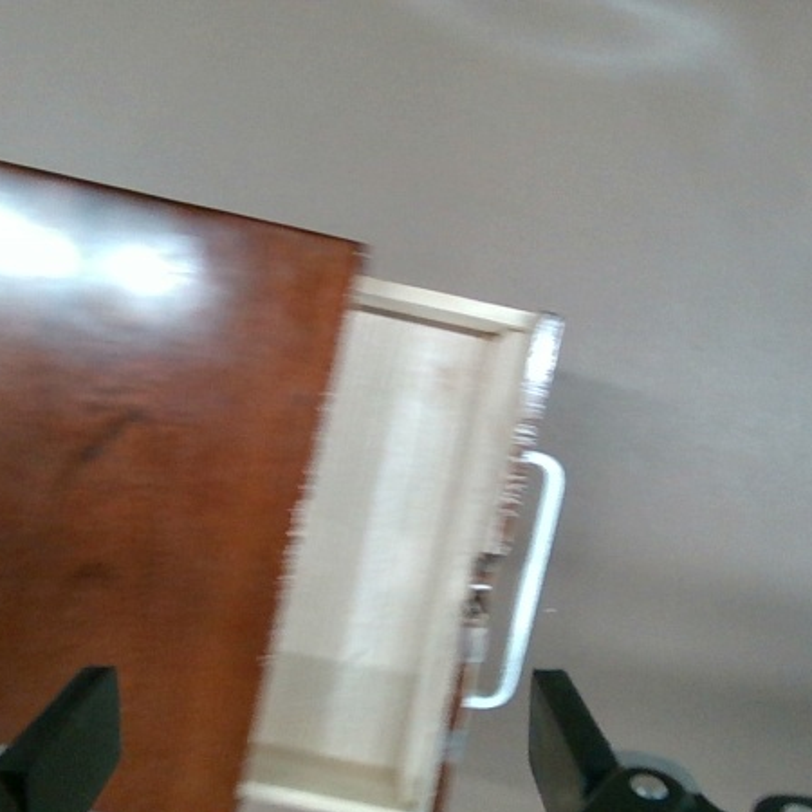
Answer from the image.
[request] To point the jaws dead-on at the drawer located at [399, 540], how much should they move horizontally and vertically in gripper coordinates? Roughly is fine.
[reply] right: 0.03 m / down: 0.03 m
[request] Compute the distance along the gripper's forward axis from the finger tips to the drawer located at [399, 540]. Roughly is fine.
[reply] 0.30 m
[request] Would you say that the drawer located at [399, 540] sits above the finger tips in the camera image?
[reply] yes
